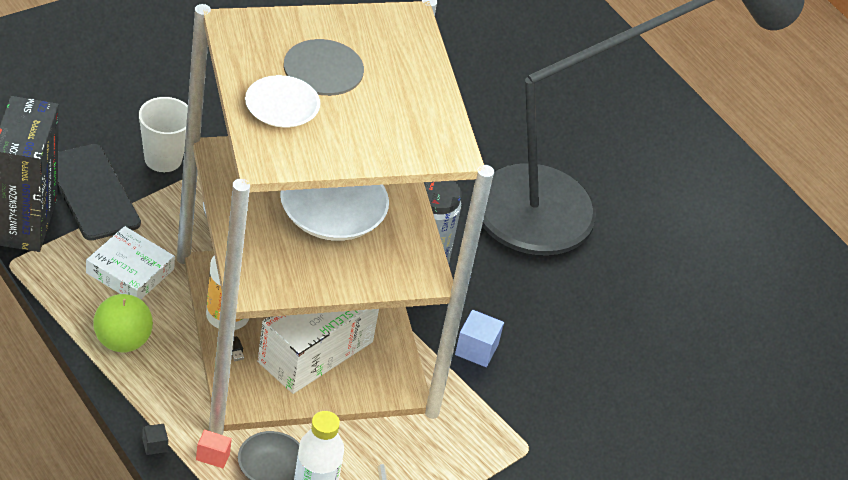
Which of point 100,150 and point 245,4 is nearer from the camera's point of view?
point 100,150

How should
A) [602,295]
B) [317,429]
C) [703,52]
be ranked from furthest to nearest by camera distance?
[703,52]
[602,295]
[317,429]

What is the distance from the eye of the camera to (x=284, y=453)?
7.854 feet

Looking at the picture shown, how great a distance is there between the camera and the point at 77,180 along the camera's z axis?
264.7cm

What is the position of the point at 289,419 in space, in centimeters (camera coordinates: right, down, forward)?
(-15.8, 21.1, 242.1)

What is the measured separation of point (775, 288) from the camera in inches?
106.29

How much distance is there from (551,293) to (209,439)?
0.521 metres

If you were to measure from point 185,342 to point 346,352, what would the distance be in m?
0.196

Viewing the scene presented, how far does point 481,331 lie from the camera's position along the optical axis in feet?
8.267

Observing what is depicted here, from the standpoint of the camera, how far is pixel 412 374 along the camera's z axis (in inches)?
98.21

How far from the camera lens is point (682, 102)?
9.615 ft

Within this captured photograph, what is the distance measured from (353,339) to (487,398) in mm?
179

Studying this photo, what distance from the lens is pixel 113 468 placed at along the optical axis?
318.6 centimetres

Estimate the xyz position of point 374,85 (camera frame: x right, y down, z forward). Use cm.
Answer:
(-5.4, -16.9, 224.9)

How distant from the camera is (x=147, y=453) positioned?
7.769 ft

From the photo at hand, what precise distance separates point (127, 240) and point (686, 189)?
2.524 feet

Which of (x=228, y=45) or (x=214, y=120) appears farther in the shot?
(x=214, y=120)
